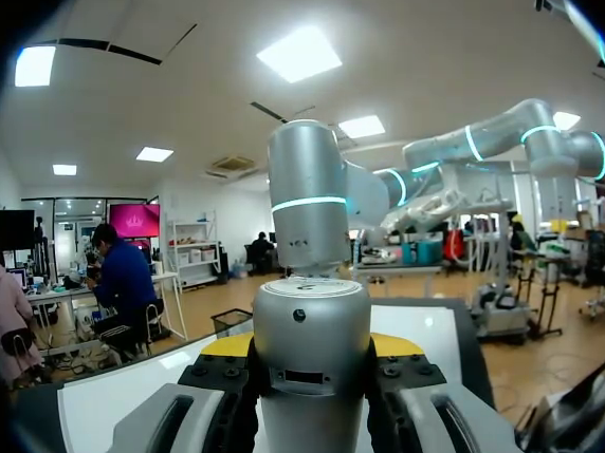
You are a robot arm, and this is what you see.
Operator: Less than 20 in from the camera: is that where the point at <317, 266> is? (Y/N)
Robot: Y
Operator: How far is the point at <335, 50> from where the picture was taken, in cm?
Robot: approx. 155.5 cm
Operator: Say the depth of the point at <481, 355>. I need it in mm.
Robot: approx. 287 mm
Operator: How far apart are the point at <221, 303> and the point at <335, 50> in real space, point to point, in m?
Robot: approx. 3.745 m
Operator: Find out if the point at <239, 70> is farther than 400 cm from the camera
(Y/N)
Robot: N
